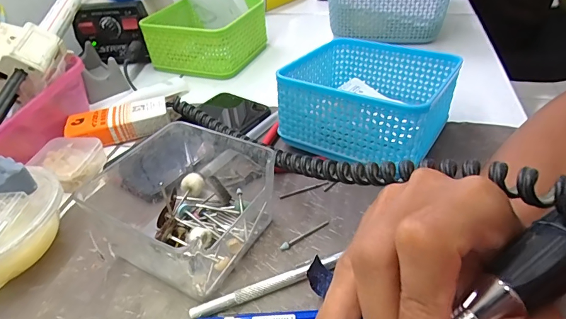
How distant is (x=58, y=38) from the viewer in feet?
1.248

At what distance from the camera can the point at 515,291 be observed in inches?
5.27

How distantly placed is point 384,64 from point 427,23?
163 millimetres

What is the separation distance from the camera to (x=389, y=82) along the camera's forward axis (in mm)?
394

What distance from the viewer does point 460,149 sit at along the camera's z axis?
1.108 feet

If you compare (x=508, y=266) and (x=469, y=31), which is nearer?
(x=508, y=266)

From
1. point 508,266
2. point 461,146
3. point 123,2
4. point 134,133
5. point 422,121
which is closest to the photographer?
point 508,266

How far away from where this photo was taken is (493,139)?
35.0 centimetres

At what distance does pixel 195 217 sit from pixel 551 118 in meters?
0.275

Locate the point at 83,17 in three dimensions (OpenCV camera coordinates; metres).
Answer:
(-0.262, -0.187, 0.498)

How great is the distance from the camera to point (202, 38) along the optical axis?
0.458 metres

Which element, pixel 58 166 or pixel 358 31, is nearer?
pixel 58 166

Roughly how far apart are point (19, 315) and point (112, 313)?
60mm

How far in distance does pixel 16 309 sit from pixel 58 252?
0.045 m

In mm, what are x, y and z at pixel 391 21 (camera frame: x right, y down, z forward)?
(144, -184, 502)

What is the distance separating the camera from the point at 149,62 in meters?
0.526

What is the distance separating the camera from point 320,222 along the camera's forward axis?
284mm

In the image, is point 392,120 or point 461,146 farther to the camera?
point 461,146

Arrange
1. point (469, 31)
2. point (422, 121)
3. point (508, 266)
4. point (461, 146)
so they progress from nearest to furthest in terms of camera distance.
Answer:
point (508, 266), point (422, 121), point (461, 146), point (469, 31)

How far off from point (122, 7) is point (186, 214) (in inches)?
13.57

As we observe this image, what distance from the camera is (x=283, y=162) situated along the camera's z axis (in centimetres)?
29.2

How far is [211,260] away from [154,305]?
0.145 ft

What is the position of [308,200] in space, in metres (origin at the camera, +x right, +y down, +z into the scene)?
(0.020, 0.033, 0.301)
